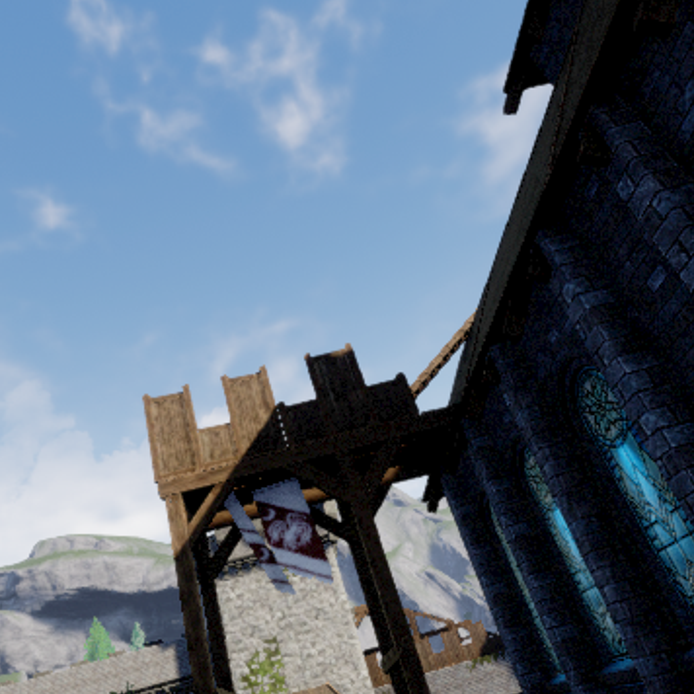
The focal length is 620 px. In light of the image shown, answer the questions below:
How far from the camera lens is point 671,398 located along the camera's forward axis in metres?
7.63

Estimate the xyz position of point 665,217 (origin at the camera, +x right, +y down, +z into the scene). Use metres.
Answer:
(3.06, -1.25, 6.54)

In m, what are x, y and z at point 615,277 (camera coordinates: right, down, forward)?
(3.29, -0.85, 8.29)

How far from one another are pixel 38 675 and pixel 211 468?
45.8m

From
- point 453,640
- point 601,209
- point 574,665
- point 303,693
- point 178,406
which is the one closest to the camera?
point 601,209

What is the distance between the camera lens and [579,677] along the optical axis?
11.4 meters

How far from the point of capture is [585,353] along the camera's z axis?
9.18 metres

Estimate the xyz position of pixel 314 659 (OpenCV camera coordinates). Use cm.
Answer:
(-244, 2135, 4195)

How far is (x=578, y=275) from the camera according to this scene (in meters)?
8.54

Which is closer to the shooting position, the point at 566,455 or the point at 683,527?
the point at 683,527

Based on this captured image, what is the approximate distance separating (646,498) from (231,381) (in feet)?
29.3

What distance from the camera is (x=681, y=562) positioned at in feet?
27.9

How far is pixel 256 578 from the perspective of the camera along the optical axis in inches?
1754

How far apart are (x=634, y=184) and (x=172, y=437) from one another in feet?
34.4

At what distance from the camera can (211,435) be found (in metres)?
13.8

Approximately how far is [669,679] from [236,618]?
129ft

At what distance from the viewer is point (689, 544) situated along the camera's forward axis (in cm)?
827

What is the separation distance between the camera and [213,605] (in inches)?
575

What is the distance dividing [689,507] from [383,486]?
384 inches

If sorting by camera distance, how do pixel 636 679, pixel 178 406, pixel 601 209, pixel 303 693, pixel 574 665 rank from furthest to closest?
1. pixel 303 693
2. pixel 178 406
3. pixel 574 665
4. pixel 636 679
5. pixel 601 209

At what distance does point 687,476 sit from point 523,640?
29.6ft

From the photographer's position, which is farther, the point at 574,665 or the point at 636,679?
the point at 574,665

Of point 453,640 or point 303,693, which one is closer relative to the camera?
point 303,693
